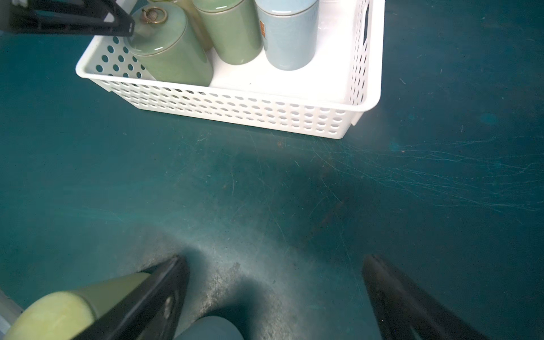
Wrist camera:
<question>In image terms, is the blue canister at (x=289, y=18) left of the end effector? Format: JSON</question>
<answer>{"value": false}</answer>
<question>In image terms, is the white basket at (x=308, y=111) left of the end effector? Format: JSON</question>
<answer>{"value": false}</answer>
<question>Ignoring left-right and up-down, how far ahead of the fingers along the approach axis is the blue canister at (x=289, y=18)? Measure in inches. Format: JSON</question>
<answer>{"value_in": 8.0}</answer>
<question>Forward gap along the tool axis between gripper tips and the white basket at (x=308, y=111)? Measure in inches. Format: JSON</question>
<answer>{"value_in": 5.5}</answer>
